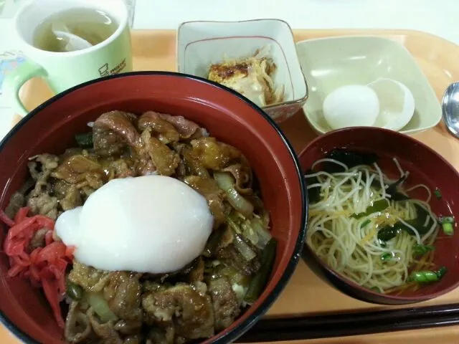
(1) Okay, and how long is the chopped green onion seen at (262, 272)?
A. 0.09 m
B. 0.06 m
C. 0.04 m
D. 0.02 m
Solution: C.
(2) More than 0.08 m wide: is that true of the poached egg?
A. No
B. Yes
Solution: A.
(3) Quick one: is the sliced beef seen at (181, 310) under 0.06 m wide?
A. Yes
B. No
Solution: A.
